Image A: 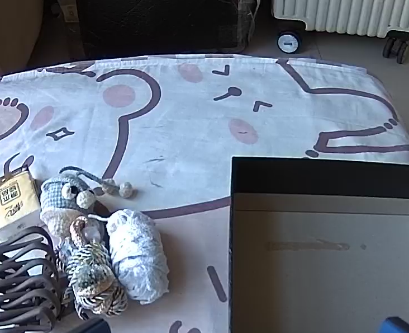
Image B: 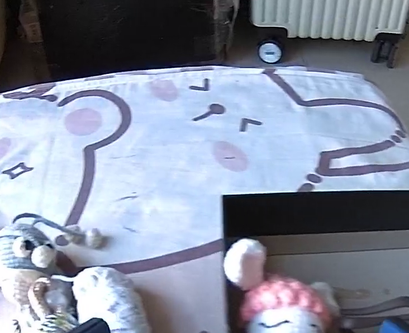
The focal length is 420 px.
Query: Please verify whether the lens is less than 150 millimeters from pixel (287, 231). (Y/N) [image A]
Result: N
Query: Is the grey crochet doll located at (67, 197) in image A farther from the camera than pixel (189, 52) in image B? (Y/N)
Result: N
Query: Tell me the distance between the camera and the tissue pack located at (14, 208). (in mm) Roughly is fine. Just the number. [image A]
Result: 376
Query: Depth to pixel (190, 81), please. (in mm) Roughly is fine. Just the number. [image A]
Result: 548
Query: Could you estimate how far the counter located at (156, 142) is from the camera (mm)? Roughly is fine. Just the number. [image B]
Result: 424
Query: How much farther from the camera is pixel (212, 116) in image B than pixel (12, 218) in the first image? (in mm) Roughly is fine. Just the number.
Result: 83
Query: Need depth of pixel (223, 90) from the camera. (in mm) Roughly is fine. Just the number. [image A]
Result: 537
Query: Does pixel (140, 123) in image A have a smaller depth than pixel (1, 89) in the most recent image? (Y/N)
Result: Y
